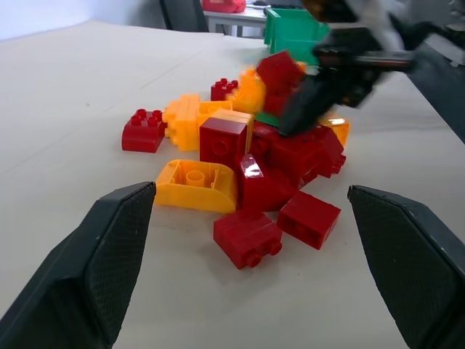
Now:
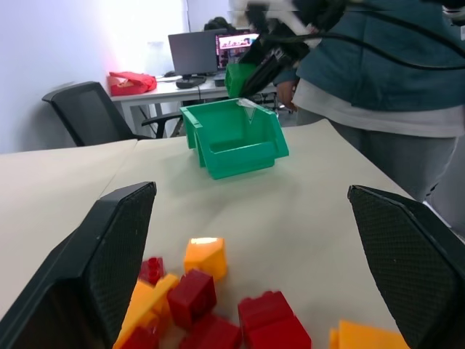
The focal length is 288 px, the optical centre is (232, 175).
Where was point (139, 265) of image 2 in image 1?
on the gripper
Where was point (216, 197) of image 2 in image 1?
hidden
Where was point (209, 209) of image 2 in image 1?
hidden
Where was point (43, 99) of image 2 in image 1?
out of view
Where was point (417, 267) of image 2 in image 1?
on the gripper
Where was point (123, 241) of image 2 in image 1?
on the gripper
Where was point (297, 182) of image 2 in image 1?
hidden
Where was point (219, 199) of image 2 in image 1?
hidden
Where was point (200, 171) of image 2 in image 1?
hidden
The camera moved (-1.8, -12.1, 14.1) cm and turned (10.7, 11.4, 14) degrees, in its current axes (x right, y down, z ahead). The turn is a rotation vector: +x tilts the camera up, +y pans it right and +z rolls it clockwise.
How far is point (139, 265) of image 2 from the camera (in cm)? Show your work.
In image 1: it moves with the camera, so can't triangulate
Depth: about 8.4 cm
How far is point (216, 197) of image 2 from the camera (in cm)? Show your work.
In image 1: hidden, so can't triangulate
Depth: about 40.6 cm
